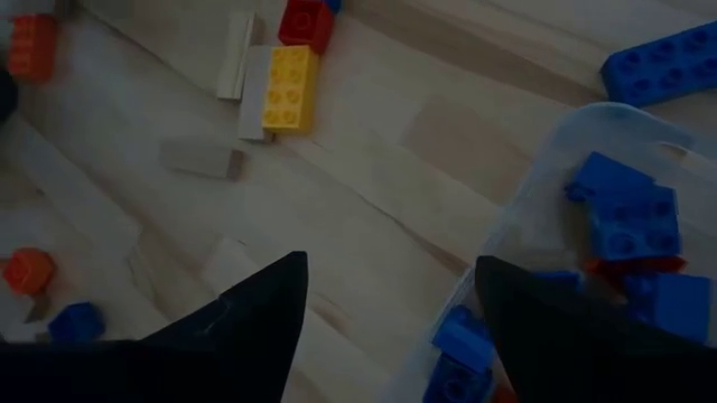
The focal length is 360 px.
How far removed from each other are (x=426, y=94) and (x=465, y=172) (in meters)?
0.063

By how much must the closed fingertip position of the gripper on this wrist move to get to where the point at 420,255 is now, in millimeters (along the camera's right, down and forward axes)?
(31, 17, 143)

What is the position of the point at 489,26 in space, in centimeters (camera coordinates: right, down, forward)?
(8.8, -12.3, 25.1)

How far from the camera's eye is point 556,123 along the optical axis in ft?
0.764

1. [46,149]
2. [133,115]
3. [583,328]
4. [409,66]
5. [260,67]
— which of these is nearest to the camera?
[583,328]

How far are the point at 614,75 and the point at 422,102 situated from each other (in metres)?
0.115

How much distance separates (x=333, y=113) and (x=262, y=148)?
0.216ft

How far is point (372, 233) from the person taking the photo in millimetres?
264

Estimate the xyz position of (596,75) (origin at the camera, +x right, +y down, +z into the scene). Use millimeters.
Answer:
(149, -81, 228)

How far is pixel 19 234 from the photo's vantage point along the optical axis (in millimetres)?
381

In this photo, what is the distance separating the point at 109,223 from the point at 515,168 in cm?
36.0

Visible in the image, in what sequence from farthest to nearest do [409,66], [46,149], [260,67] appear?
[46,149] > [260,67] > [409,66]

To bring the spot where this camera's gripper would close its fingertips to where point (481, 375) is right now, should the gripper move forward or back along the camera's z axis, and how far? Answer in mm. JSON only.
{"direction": "forward", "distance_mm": 104}

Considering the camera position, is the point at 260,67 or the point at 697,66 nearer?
the point at 697,66

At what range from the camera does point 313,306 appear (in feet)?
0.898

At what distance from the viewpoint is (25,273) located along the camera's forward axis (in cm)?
34.2

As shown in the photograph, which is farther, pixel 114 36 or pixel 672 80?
pixel 114 36

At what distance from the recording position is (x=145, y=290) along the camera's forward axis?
324 millimetres

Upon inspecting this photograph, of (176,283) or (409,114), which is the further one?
(176,283)

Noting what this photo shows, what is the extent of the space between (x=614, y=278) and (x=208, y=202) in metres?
0.292

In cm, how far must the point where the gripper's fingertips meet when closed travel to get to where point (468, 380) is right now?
14.5

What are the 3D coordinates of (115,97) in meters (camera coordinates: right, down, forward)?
(-0.241, -0.104, 0.354)

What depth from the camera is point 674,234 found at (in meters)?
0.169

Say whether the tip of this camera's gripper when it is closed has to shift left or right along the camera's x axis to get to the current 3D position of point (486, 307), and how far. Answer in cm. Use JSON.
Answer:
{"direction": "right", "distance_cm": 2.4}

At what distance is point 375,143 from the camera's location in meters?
0.269

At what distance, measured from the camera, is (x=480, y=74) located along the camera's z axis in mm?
250

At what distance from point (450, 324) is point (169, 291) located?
0.243 m
